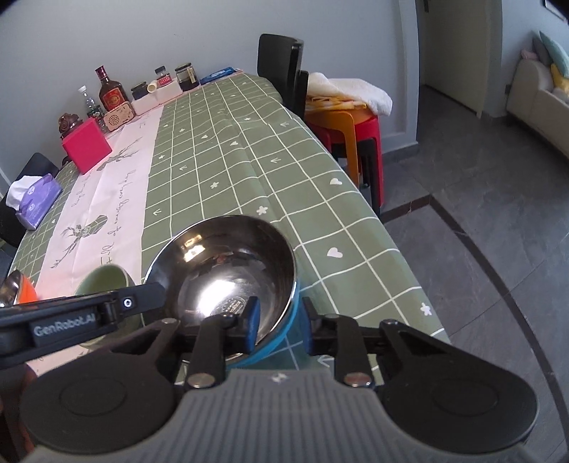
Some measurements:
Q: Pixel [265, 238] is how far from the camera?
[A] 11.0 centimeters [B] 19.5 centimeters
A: B
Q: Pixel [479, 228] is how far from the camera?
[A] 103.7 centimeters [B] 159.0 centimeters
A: A
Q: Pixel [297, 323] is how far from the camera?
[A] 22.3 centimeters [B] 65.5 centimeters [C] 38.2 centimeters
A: A
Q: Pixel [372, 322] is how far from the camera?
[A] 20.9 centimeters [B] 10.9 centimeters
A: A
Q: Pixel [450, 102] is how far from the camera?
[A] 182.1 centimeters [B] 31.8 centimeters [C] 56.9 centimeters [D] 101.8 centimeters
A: A
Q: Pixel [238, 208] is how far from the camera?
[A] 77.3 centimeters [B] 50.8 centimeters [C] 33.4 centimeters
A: C
